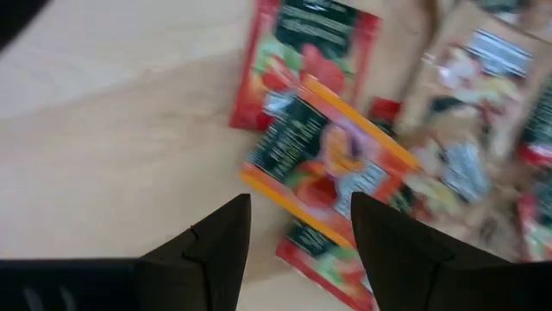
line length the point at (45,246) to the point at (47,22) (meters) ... 0.115
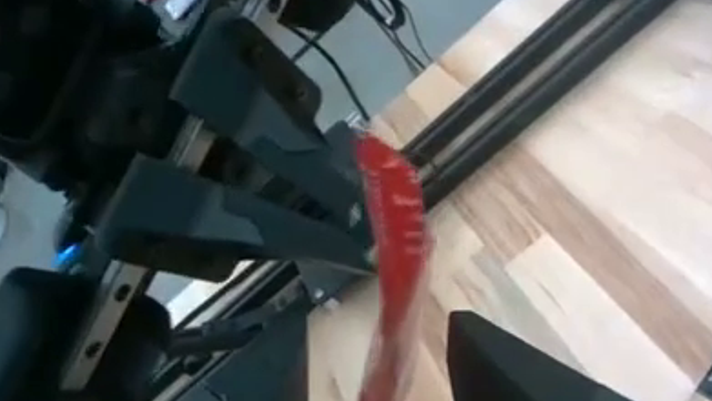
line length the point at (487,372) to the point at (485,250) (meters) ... 0.423
